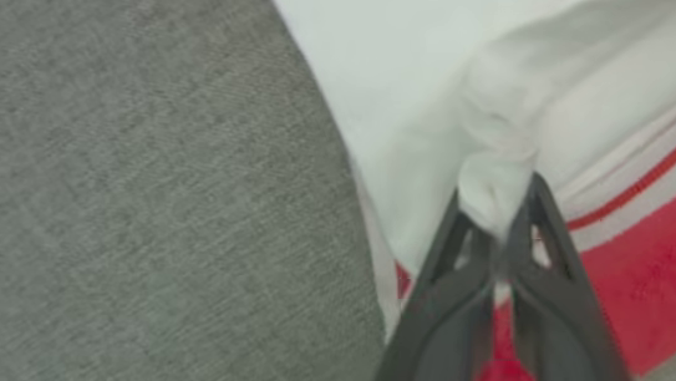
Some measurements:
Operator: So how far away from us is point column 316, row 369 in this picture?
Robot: 14.1 cm
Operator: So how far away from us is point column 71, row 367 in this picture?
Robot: 14.8 cm
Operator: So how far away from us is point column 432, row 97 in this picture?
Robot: 11.9 cm
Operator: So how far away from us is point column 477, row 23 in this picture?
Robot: 11.7 cm
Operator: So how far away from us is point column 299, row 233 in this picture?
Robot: 13.7 cm
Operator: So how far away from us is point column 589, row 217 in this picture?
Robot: 12.3 cm
